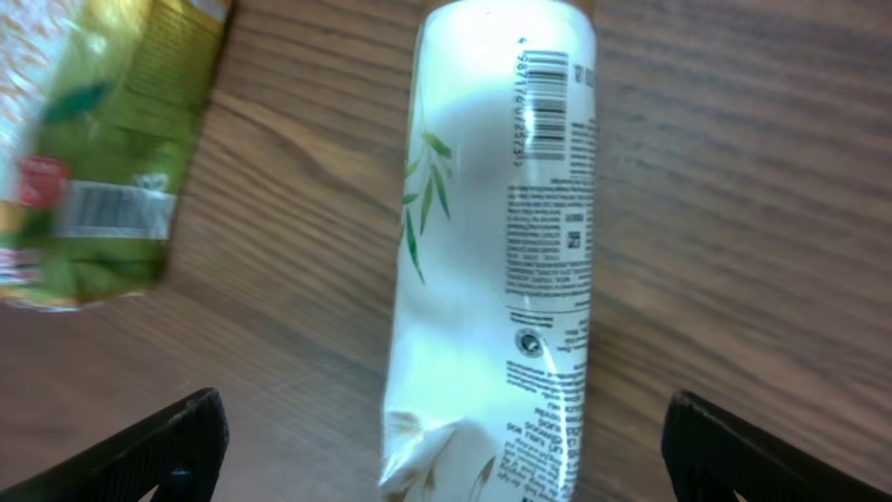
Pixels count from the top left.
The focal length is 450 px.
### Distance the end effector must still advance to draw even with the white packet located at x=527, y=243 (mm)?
23 mm

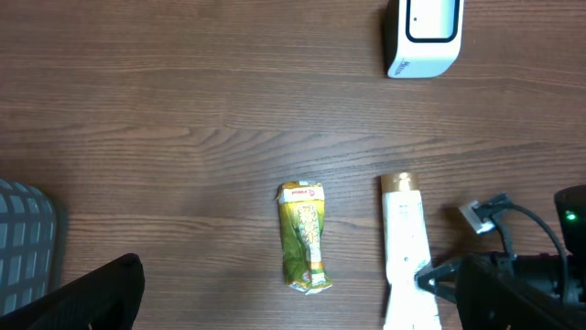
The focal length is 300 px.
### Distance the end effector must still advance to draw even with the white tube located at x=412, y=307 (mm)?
189 mm

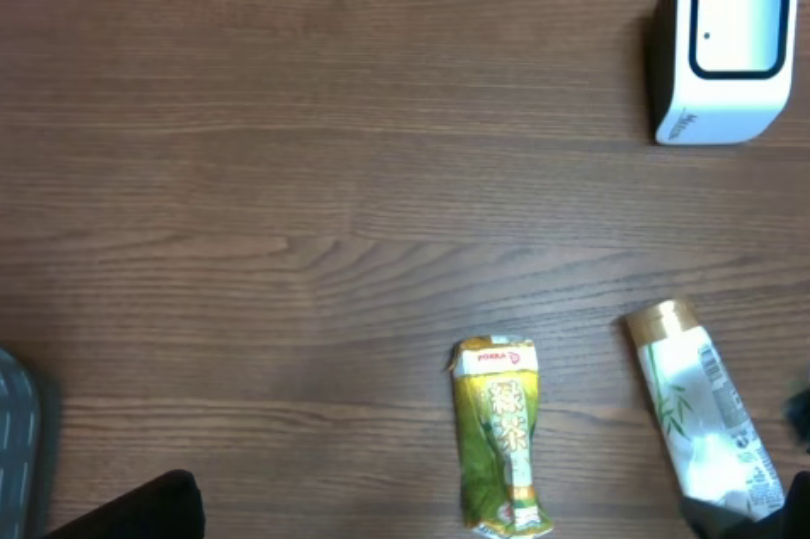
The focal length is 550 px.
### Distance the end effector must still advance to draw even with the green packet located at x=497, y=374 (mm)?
243 mm

